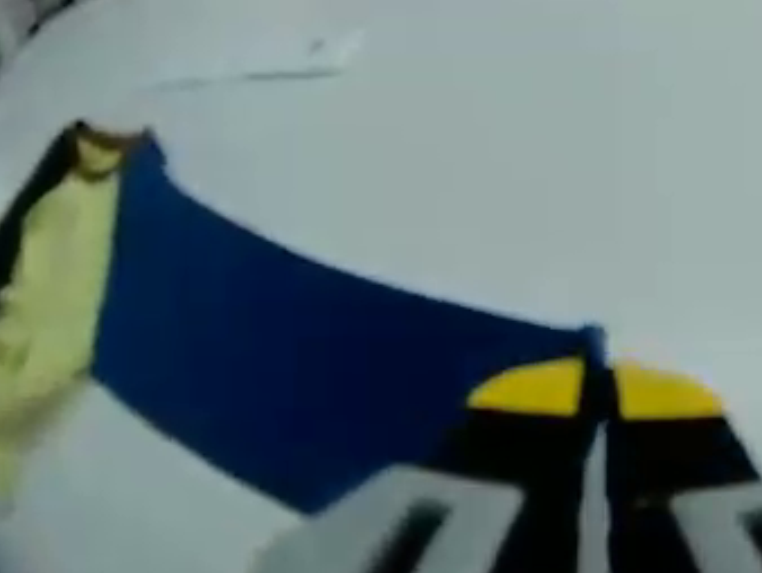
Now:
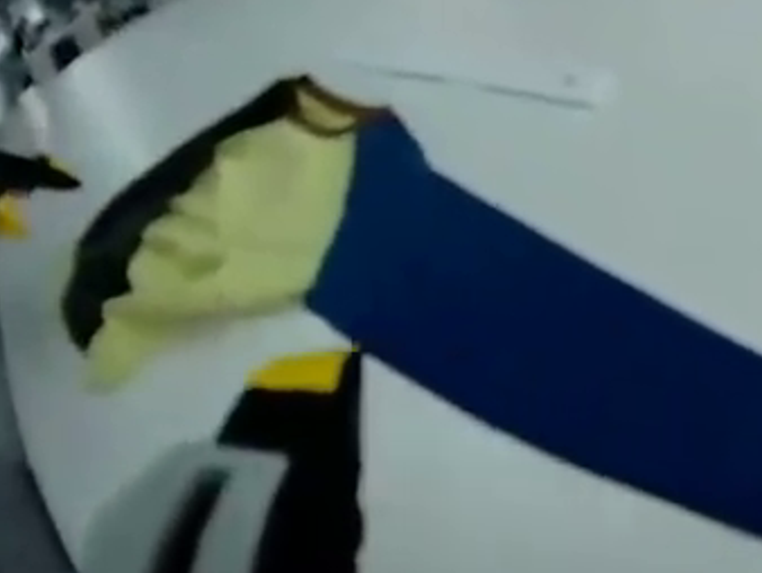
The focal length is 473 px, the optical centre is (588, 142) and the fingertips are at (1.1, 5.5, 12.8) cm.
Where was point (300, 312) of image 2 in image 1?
[92, 385]
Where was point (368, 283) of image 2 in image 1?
[136, 340]
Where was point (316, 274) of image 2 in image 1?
[93, 342]
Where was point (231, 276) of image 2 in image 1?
[35, 363]
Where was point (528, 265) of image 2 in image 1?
[264, 281]
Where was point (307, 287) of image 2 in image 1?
[89, 359]
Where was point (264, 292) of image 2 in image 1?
[58, 373]
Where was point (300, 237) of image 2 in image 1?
[80, 305]
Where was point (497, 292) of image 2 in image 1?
[237, 322]
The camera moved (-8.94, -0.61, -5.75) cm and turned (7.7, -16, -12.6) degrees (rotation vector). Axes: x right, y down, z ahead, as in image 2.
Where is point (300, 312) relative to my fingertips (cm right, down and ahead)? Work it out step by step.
In image 1: (92, 385)
Lens distortion: too large to triangulate
Depth by eye: about 24.5 cm
Right of the camera: about -18.2 cm
Down from the camera: about 10.7 cm
From the fingertips = (right, down, depth) - fingertips = (-18.2, 10.7, 24.5) - (1.1, 5.5, 12.8) = (-19.3, 5.2, 11.7) cm
Is that point where the fingertips would close? no
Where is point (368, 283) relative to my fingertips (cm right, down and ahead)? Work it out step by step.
In image 1: (136, 340)
Lens distortion: too large to triangulate
Depth by eye: about 26.3 cm
Right of the camera: about -13.7 cm
Down from the camera: about 8.7 cm
From the fingertips = (right, down, depth) - fingertips = (-13.7, 8.7, 26.3) - (1.1, 5.5, 12.8) = (-14.8, 3.2, 13.5) cm
Is that point where the fingertips would close? no
